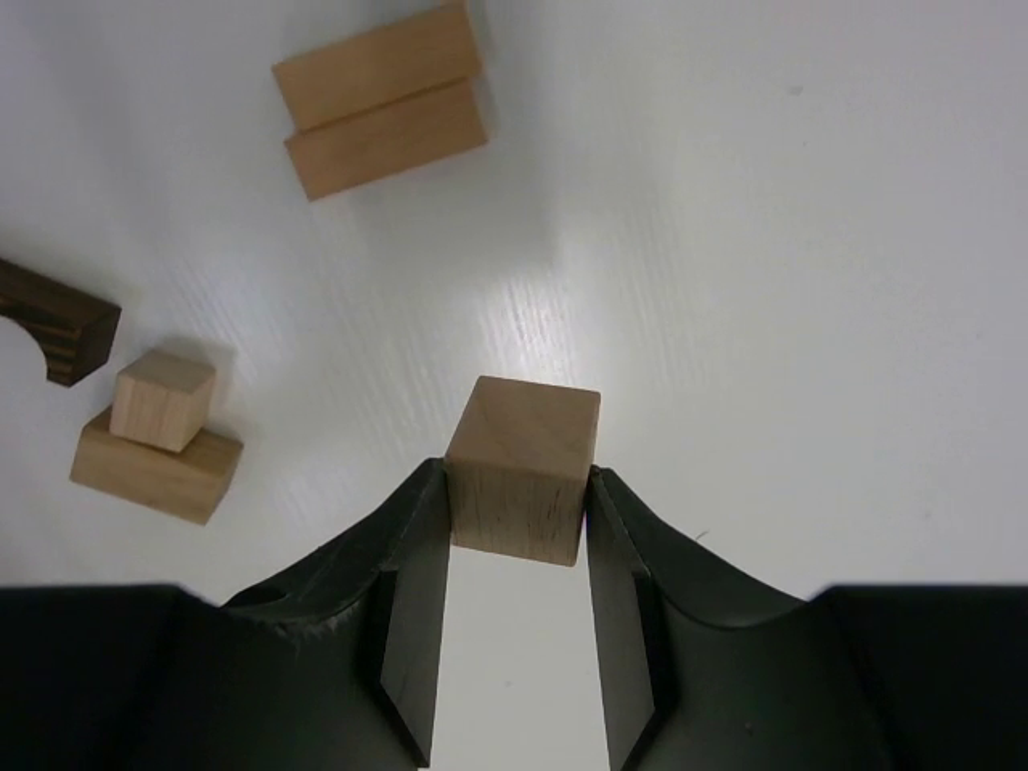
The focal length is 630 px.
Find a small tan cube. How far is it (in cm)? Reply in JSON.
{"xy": [519, 456], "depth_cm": 13.6}
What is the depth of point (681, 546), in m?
0.095
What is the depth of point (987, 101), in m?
0.266
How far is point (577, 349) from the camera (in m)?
0.297
